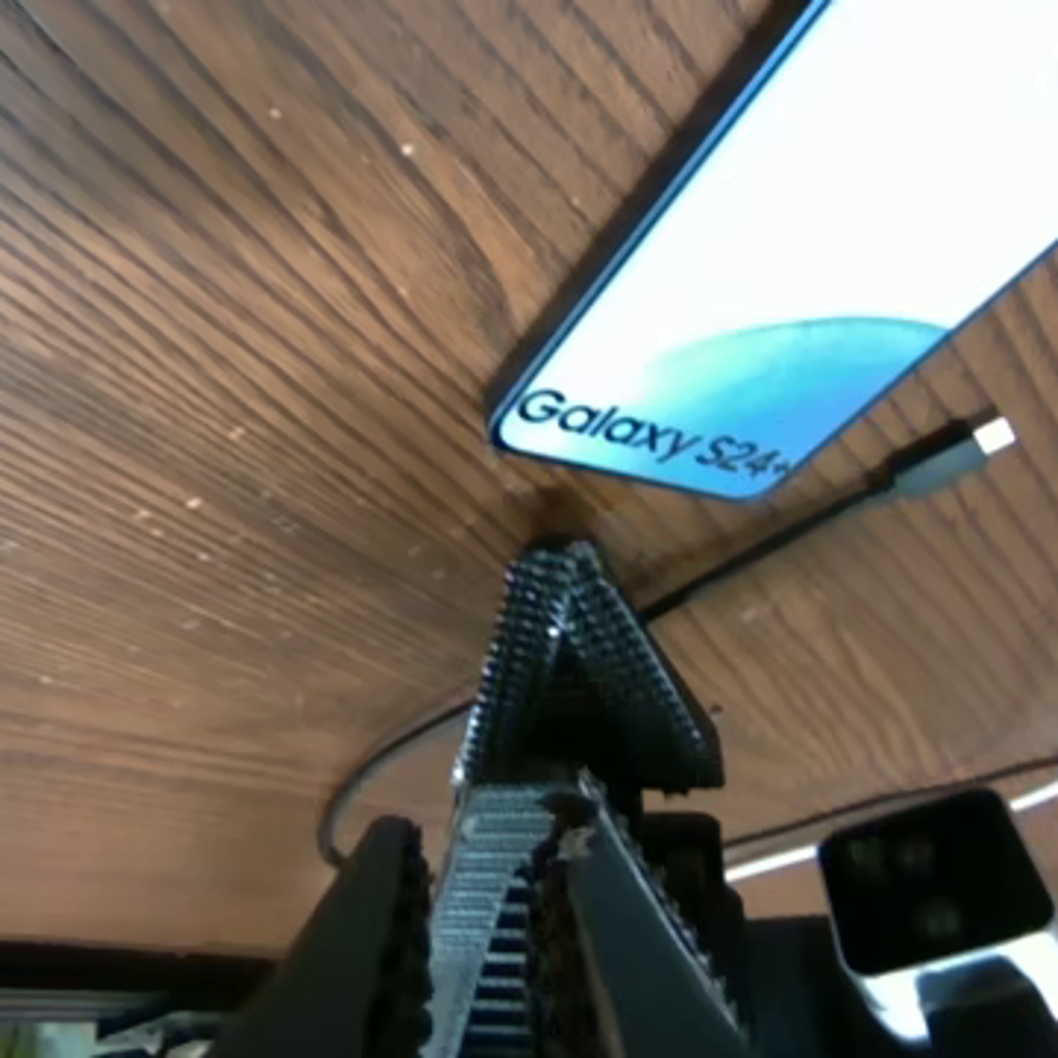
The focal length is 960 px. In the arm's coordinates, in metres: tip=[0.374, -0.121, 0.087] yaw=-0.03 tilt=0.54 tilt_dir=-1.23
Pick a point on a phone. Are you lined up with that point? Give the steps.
Phone: pixel (936, 121)
Where the gripper would land: (328, 254)
Error right in the image ≈ 0.091 m
Error up in the image ≈ 0.018 m
Image right, in the arm's axes = (cos(yaw), sin(yaw)) = (cos(-0.03), sin(-0.03)) = (1.000, -0.030)
Image up, in the arm's axes = (-sin(yaw), cos(yaw)) = (0.030, 1.000)
Move = error right × image right + error up × image up = 0.091 × (1.000, -0.030) + 0.018 × (0.030, 1.000) = (0.092, 0.015) m
New position = tip + move = (0.374, -0.121) + (0.092, 0.015) = (0.466, -0.106) m
Distance to move = √(0.092² + 0.015²) = 0.093 m
Lined up (within 0.02 m)? 0.093 ≥ 0.02, so no
